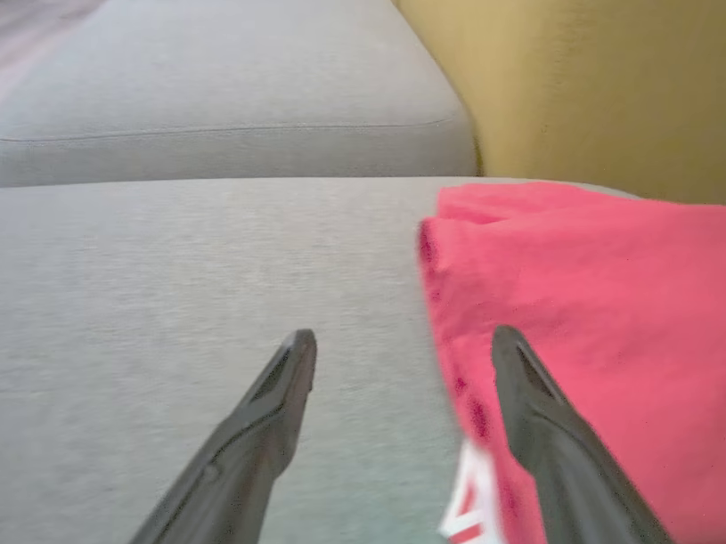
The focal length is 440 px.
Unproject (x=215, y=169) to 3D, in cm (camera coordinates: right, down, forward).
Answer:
(-15.3, -10.6, 48.0)

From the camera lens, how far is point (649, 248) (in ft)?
0.632

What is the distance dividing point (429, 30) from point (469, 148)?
43.6 centimetres

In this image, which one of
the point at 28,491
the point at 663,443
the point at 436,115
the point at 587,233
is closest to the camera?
the point at 663,443

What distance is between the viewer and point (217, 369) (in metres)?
0.194

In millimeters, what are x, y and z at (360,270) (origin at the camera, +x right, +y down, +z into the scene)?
(-1, -1, 251)

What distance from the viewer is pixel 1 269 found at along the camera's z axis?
9.56 inches

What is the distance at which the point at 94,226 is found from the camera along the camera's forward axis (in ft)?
0.919

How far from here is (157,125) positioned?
47.3 centimetres

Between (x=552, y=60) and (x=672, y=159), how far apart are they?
6.98 inches

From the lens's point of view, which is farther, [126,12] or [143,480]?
[126,12]

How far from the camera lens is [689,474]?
127 millimetres

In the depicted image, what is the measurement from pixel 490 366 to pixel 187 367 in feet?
0.420

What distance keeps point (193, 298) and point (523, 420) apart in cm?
18.8

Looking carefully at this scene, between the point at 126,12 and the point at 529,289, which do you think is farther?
the point at 126,12

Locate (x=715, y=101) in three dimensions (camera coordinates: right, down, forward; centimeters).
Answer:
(34.9, -17.1, 41.3)

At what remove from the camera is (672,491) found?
12.5 cm

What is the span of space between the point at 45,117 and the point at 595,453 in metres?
0.576

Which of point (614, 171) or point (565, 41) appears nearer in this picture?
point (565, 41)

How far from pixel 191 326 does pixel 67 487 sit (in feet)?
0.261

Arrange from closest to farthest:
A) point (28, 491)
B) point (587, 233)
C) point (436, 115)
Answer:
point (28, 491) < point (587, 233) < point (436, 115)

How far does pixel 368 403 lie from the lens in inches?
7.20

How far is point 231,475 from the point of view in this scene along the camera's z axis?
6.7 centimetres
